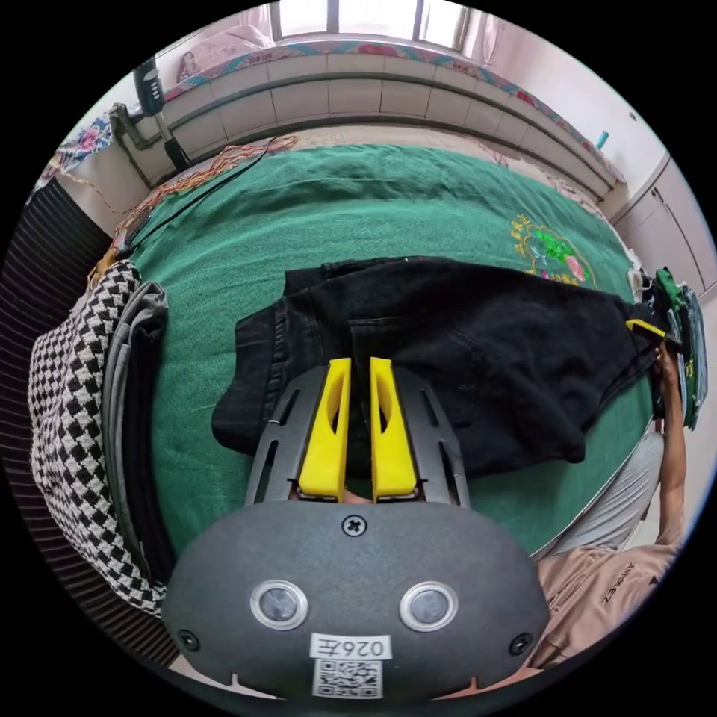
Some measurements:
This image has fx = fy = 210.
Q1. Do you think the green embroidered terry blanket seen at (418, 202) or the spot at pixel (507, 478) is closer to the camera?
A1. The spot at pixel (507, 478).

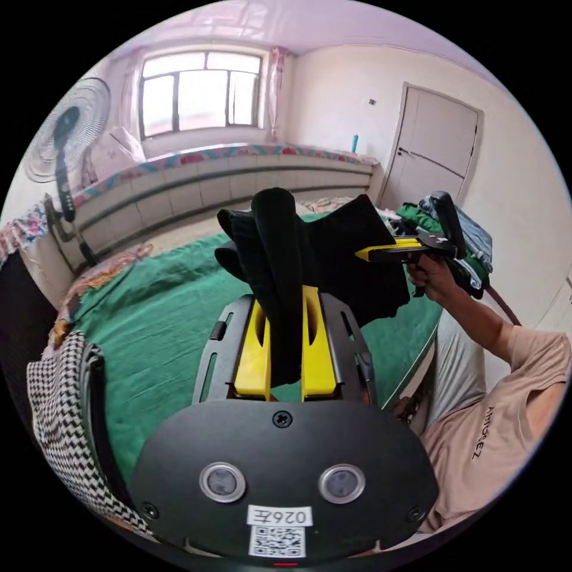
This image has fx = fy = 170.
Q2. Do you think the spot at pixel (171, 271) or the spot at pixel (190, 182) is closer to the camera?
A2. The spot at pixel (171, 271).

